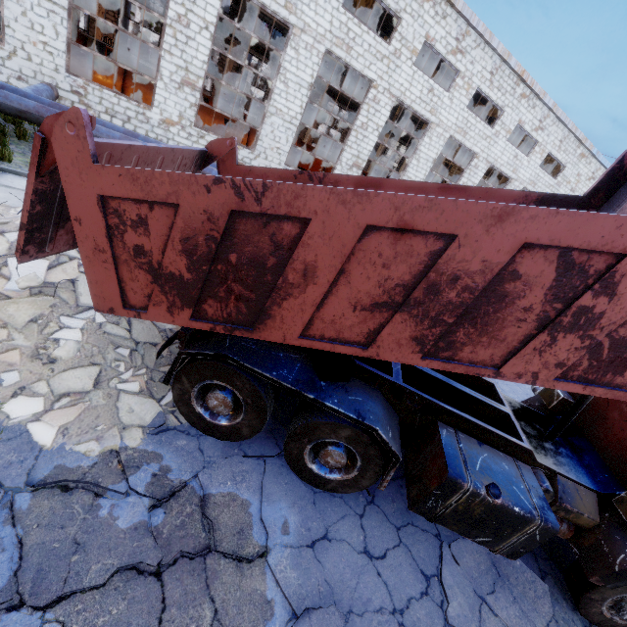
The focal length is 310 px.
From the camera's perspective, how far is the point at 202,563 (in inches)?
122

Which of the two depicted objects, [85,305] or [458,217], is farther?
[85,305]

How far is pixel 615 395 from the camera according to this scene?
8.75 ft

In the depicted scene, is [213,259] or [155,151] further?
[155,151]

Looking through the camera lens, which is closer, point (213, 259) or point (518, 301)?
point (518, 301)

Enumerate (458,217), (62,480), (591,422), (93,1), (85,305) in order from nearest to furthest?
(458,217)
(62,480)
(85,305)
(591,422)
(93,1)

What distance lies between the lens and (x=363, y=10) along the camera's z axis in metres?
18.2

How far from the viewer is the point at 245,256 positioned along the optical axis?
2.80 m

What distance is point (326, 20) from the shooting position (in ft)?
43.6

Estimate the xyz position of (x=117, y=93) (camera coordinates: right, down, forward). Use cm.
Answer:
(-778, -871, 1242)

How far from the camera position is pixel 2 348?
12.2 ft

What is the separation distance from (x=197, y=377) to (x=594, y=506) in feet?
17.5

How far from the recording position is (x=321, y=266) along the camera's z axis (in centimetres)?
268

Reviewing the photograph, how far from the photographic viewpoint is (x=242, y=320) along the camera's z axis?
310cm

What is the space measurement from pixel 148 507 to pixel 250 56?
35627 millimetres

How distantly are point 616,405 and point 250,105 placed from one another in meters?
79.6

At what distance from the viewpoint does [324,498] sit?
4195 millimetres

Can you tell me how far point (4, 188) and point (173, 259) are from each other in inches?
281

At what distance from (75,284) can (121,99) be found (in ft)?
40.1

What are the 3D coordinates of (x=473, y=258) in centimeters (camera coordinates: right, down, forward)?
(124, -43, 242)

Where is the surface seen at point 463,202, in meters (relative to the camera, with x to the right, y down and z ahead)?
(1.09, -0.80, 2.27)

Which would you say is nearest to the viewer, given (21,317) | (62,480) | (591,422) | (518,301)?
(518,301)

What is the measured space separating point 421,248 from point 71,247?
4086 mm
